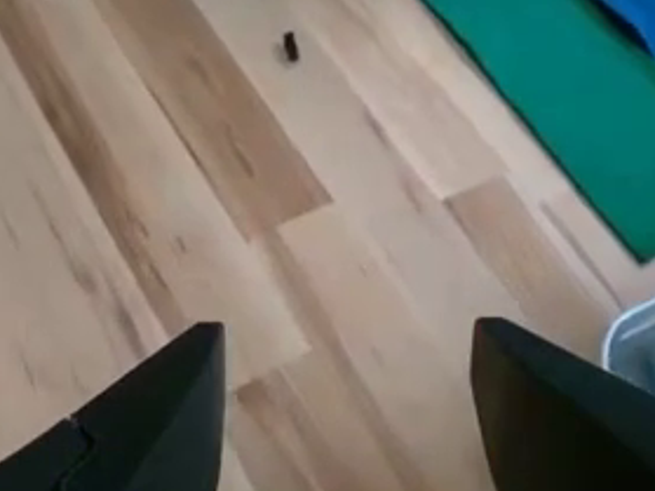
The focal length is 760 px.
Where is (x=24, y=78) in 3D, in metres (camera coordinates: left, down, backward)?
(0.121, -0.067, -0.295)

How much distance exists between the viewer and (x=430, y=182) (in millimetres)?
331

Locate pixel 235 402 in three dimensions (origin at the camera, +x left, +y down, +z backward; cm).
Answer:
(3.1, 5.2, -25.5)

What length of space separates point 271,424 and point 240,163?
0.107 m

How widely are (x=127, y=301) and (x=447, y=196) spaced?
145 millimetres

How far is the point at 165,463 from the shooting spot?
7.1 cm

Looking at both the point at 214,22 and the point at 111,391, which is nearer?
the point at 111,391

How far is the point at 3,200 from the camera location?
26.6cm

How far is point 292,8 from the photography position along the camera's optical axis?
0.362 m

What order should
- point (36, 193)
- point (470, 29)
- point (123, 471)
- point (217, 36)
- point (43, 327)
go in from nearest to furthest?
point (123, 471) < point (43, 327) < point (36, 193) < point (217, 36) < point (470, 29)

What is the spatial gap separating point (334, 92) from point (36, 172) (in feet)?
0.446

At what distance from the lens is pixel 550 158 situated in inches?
14.21

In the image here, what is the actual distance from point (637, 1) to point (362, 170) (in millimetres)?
233

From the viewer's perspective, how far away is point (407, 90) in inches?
14.02

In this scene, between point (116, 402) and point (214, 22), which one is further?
point (214, 22)

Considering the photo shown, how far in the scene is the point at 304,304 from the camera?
11.12 inches

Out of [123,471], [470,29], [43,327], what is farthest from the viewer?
[470,29]

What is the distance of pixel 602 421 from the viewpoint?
2.93 inches

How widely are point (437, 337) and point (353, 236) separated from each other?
51 millimetres

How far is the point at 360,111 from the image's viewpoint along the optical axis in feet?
1.117

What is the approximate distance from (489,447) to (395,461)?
0.551ft

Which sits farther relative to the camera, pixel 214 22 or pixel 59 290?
pixel 214 22

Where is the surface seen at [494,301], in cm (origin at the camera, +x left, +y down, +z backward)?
(-6.6, 2.2, -31.0)
